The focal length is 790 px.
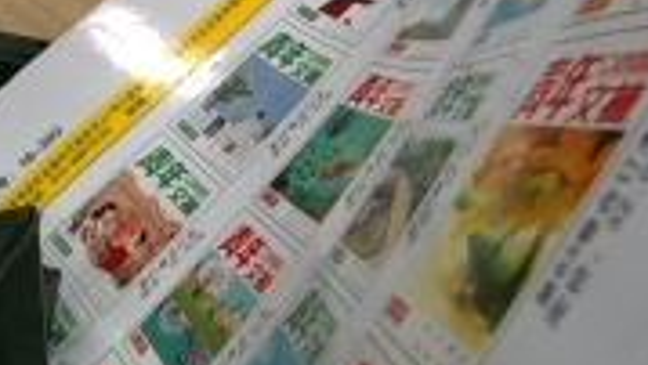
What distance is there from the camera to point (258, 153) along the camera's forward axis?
166 mm

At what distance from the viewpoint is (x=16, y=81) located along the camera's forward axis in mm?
183

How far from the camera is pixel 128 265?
161 mm

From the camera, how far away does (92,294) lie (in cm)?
16.0

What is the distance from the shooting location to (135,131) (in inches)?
6.82

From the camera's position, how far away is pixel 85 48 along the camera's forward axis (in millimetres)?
184

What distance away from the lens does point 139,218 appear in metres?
0.165

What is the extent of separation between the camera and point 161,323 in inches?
6.08
